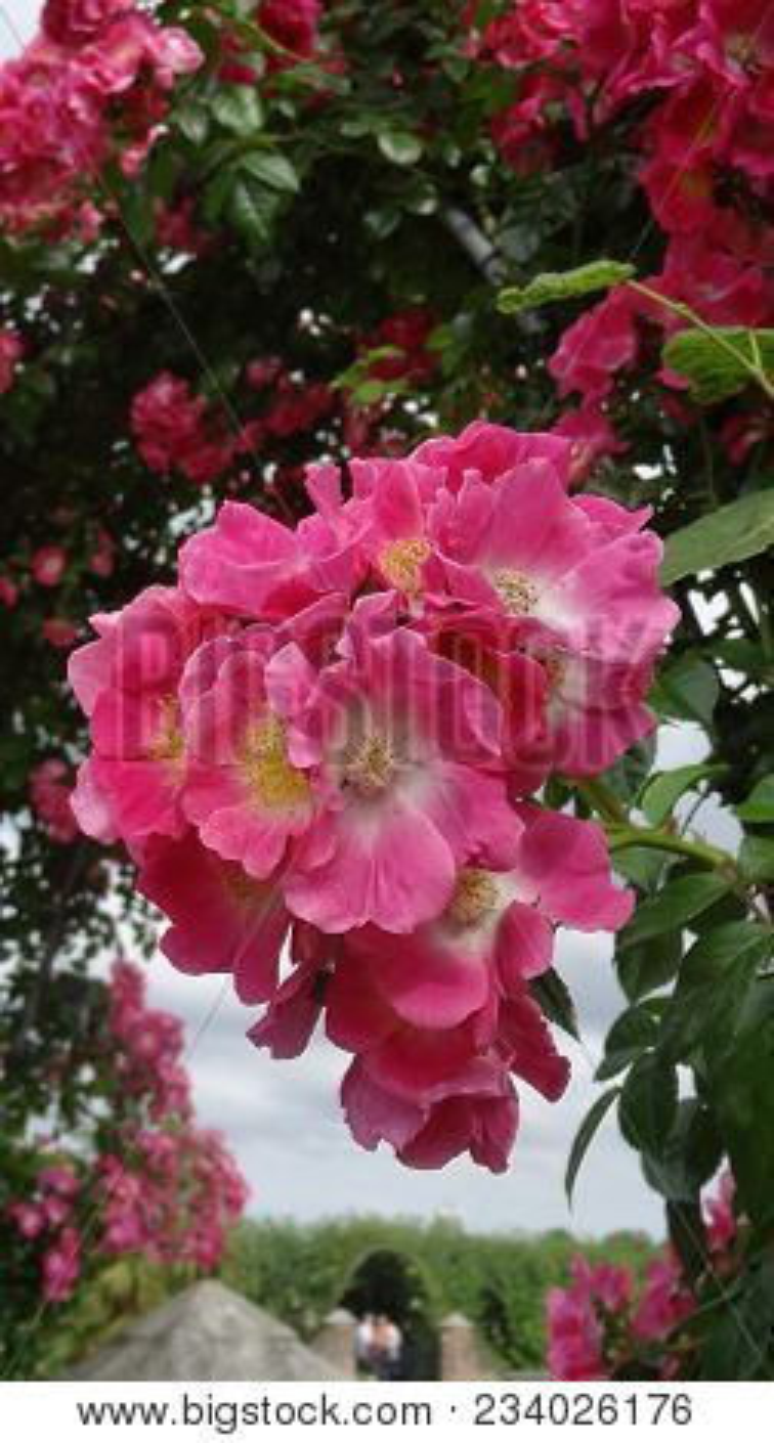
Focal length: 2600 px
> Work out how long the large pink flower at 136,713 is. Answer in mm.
59 millimetres or so.
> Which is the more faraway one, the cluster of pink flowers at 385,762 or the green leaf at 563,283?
The green leaf.
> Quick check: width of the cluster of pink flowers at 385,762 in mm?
About 161 millimetres, judging by the image.
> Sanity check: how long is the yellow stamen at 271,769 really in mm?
I'd say 21 millimetres.
